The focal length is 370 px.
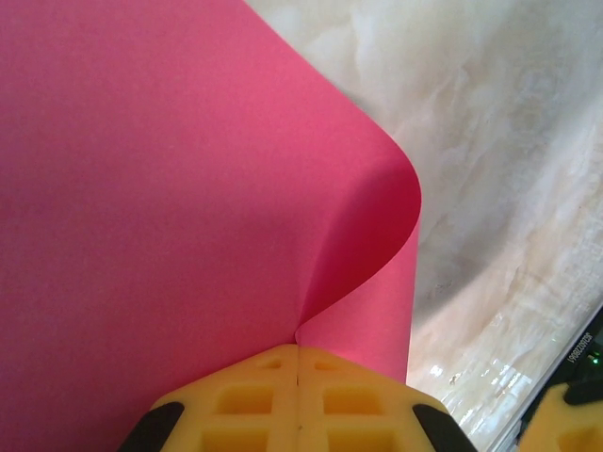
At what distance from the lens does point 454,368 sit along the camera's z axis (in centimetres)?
17.4

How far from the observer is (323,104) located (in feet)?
0.244

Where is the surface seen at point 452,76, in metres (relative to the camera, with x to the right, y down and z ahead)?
(0.042, -0.040, 0.097)

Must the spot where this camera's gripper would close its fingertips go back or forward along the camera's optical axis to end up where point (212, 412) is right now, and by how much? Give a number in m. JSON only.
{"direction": "back", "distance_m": 0.032}

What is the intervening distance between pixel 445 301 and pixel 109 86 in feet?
0.435

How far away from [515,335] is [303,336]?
0.184 m

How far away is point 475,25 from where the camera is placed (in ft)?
0.314

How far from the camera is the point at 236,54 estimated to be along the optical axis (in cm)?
6.0

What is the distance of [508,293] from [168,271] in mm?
178

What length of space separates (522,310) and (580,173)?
8.0 cm

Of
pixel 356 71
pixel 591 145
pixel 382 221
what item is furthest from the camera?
pixel 591 145

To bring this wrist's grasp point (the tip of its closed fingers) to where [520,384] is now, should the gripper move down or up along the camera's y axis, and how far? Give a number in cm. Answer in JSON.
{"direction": "down", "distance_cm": 8.2}

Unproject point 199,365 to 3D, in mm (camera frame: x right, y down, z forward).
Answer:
(-20, 28, 76)

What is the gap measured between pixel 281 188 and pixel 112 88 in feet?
0.116

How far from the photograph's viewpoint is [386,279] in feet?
0.360

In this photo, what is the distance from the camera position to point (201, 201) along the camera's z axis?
6.5cm

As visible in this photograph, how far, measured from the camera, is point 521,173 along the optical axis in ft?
0.478

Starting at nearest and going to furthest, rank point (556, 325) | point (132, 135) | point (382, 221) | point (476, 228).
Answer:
point (132, 135), point (382, 221), point (476, 228), point (556, 325)

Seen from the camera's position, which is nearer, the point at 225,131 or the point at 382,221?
the point at 225,131

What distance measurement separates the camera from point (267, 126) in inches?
2.70

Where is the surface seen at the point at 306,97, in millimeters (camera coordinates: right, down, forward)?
(2, -25, 71)

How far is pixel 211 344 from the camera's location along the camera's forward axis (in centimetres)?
7.6

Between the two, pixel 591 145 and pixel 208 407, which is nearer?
pixel 208 407

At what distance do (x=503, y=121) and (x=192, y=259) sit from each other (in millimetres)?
112

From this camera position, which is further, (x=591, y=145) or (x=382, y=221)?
(x=591, y=145)

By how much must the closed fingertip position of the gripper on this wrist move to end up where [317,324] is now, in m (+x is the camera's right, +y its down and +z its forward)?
(0.005, -0.009, 0.003)

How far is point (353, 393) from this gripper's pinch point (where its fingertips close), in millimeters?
25
